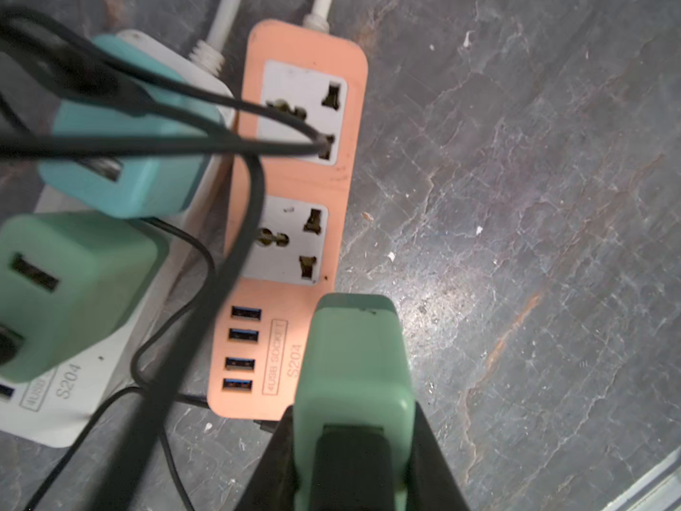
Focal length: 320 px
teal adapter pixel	<128, 166>
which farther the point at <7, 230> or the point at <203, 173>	The point at <203, 173>
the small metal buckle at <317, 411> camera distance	No small metal buckle visible
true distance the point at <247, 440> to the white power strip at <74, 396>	8 centimeters
